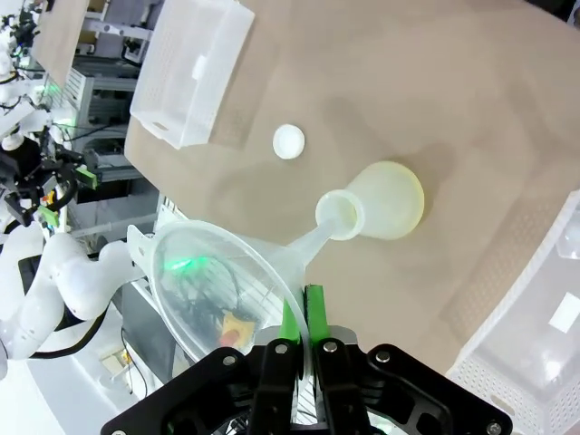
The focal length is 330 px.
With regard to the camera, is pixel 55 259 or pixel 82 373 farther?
pixel 82 373

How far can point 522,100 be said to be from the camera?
0.315 meters

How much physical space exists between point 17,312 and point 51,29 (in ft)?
5.538

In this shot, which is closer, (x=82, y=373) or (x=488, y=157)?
(x=488, y=157)

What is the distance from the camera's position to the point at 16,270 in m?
2.532

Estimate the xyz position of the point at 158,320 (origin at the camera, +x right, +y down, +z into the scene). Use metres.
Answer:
(-0.434, 0.314, 0.976)

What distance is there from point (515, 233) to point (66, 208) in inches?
76.31

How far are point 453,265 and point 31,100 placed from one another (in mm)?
2552

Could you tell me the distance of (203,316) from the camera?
0.169 meters

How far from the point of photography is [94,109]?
1826 millimetres

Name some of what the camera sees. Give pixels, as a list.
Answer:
- funnel [227,291]

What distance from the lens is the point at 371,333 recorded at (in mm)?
483

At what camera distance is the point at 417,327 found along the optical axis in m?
0.440

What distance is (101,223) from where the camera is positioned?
2.825m

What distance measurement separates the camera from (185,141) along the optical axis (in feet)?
1.845

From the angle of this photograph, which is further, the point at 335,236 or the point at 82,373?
the point at 82,373

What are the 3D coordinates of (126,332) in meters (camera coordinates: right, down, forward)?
(-0.659, 0.432, 1.147)

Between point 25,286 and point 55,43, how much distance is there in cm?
236.3
